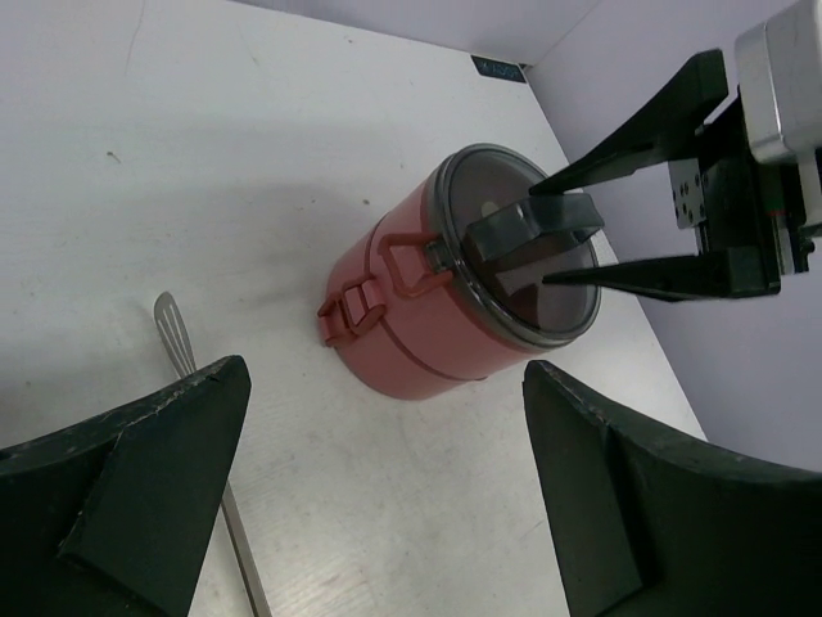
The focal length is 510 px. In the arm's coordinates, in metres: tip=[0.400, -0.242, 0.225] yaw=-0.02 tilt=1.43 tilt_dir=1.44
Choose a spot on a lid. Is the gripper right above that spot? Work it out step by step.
Lid: at (527, 238)
Where the gripper would land: (195, 481)
Error right in the picture ~ 0.107 m
Error up in the picture ~ 0.111 m
Picture right, in the arm's axes = (cos(yaw), sin(yaw)) = (cos(-0.02), sin(-0.02)) = (1.000, -0.020)
Picture up, in the arm's axes = (-sin(yaw), cos(yaw)) = (0.020, 1.000)
Move = error right * picture right + error up * picture up = 0.107 * (1.000, -0.020) + 0.111 * (0.020, 1.000) = (0.109, 0.109) m
Target = tip + move = (0.400, -0.242) + (0.109, 0.109) = (0.509, -0.133) m
Distance to move = sqrt(0.109**2 + 0.109**2) = 0.154 m
Lined up (within 0.02 m)? 0.154 >= 0.02, so no
